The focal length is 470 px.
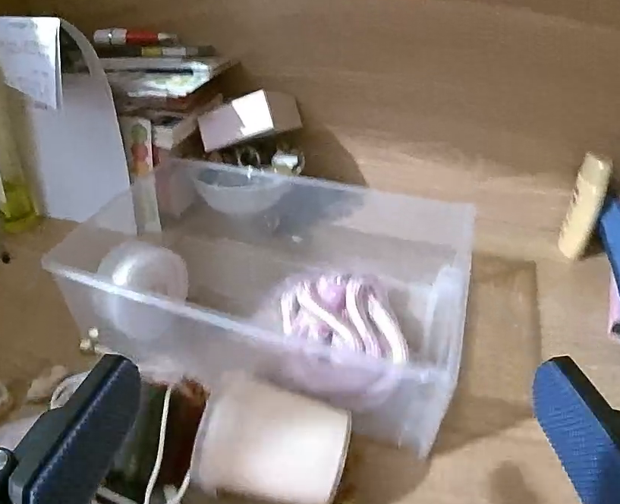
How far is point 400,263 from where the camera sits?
36.6cm

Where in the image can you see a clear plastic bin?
[423, 334]

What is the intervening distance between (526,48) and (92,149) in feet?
1.287

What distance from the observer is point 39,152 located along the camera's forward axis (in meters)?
0.408

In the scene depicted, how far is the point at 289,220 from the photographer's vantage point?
0.385 meters

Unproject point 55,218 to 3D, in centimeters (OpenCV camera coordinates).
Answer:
(-27.1, -3.3, 44.5)

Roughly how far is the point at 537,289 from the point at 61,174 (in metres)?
0.452

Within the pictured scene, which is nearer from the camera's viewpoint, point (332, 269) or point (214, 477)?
point (214, 477)

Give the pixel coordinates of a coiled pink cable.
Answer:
[343, 319]

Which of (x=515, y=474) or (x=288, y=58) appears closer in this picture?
(x=515, y=474)

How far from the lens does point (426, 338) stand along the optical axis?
31.4cm

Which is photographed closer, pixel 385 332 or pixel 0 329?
pixel 385 332

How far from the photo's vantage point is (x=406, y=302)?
350 millimetres

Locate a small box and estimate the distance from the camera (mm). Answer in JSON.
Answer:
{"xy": [248, 121], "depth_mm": 386}

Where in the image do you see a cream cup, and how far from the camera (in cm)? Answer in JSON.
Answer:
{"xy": [271, 444], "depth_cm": 19.7}

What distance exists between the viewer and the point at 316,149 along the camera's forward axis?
1.508 ft

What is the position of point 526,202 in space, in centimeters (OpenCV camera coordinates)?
(21.2, -4.8, 42.6)

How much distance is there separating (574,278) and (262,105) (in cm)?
31.3

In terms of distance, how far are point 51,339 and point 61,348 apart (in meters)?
0.014

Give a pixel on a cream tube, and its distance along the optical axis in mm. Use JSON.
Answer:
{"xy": [586, 205], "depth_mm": 357}

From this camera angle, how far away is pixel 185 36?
429 mm

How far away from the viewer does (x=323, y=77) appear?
0.418 m
